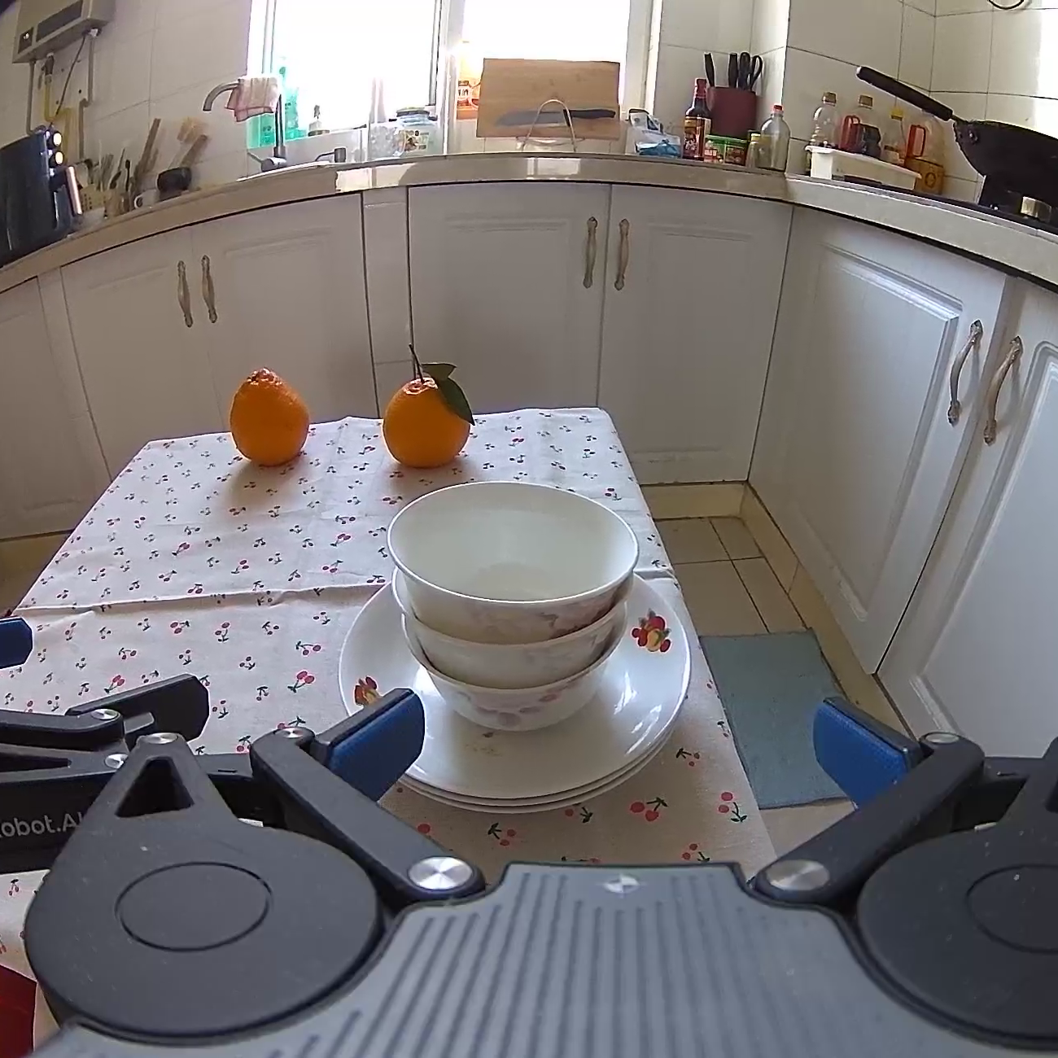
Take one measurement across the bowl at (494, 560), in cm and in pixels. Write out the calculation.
Physical size ≈ 10.6 cm
Opposite edges: (394, 562), (635, 562)
Size in the image = 635 - 394 = 241 px
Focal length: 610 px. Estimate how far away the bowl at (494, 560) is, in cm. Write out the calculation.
Depth = focal length * physical size / size in the image = 610 * 10.6 / 241 = 26.8 cm
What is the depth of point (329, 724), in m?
0.307
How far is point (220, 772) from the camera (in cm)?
7.4
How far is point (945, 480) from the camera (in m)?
0.747
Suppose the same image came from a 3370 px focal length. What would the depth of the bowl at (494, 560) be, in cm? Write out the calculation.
Depth = focal length * physical size / size in the image = 3370 * 10.6 / 241 = 148.2 cm
